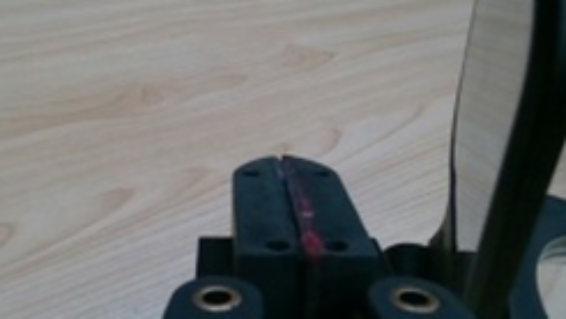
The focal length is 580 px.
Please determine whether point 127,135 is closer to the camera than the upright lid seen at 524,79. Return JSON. {"estimate": false}
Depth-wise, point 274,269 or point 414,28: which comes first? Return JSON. {"estimate": "point 274,269"}
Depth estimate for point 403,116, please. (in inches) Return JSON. {"estimate_in": 13.1}
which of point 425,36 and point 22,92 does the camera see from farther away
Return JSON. {"estimate": "point 425,36"}
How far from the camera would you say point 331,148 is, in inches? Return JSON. {"estimate_in": 11.7}
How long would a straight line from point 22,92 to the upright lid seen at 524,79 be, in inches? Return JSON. {"estimate_in": 10.2}
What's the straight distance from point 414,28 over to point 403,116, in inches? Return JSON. {"estimate_in": 4.4}
